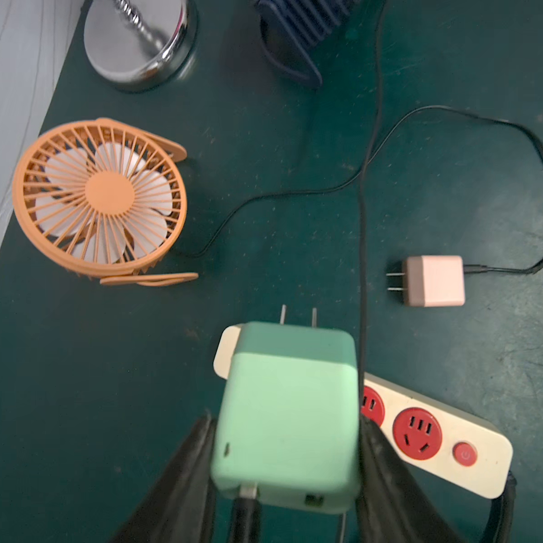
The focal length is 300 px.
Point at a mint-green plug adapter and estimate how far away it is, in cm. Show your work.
Pixel: (287, 426)
Edges: (221, 405), (358, 425)
Size in pixels = √((358 − 221)² + (425 − 405)²) = 138 px
True size ≈ 3.8 cm
Depth = focal length × true size / size in pixels = 300 × 3.8 / 138 = 8.3 cm
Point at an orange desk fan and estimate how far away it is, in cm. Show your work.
Pixel: (99, 191)
Edges: (94, 120), (109, 284)
Size in pixels = √((109 − 94)² + (284 − 120)²) = 165 px
True size ≈ 13.3 cm
Depth = focal length × true size / size in pixels = 300 × 13.3 / 165 = 24.2 cm
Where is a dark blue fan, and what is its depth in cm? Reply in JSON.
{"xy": [305, 21], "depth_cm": 29.4}
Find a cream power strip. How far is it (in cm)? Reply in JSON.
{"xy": [443, 440], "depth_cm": 23.6}
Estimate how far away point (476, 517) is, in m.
0.25
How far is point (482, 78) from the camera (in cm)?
29.1
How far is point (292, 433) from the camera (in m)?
0.08
